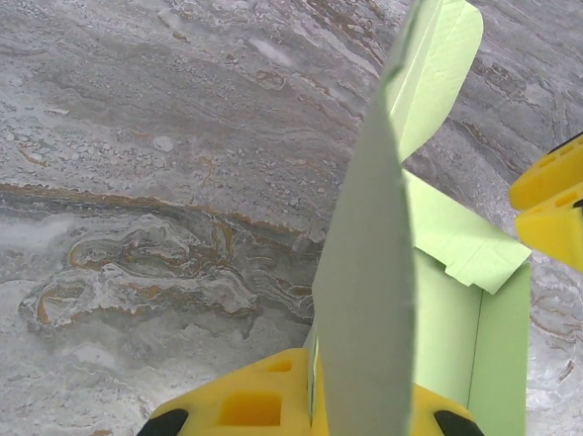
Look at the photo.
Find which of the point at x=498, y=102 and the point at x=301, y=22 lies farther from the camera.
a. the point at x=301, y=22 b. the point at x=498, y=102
b
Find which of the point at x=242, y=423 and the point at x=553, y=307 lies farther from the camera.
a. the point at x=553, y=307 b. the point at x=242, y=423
a
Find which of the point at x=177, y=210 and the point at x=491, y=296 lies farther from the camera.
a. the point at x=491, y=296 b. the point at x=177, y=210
a
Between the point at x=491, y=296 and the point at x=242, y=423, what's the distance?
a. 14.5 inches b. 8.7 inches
b
